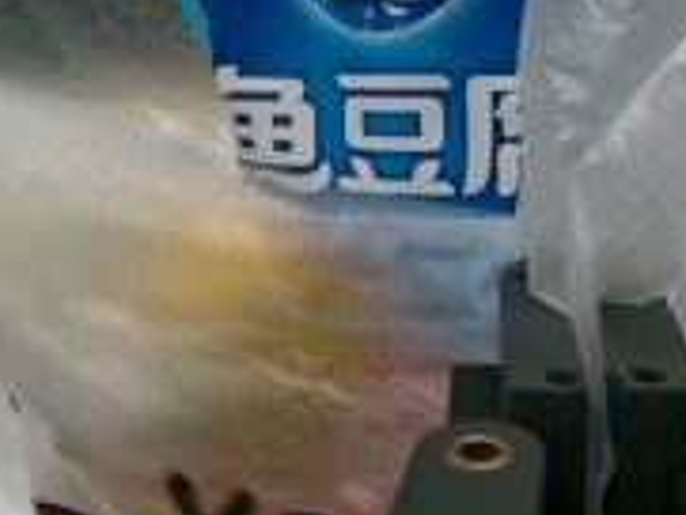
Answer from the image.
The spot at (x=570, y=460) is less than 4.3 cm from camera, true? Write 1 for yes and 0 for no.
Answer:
0
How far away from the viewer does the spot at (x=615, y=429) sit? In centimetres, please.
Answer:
8.0 cm
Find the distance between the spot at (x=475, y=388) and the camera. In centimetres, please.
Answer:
9.2 cm
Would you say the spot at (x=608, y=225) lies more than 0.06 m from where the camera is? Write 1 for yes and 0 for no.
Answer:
1
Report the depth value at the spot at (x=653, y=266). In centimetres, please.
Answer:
10.5 cm
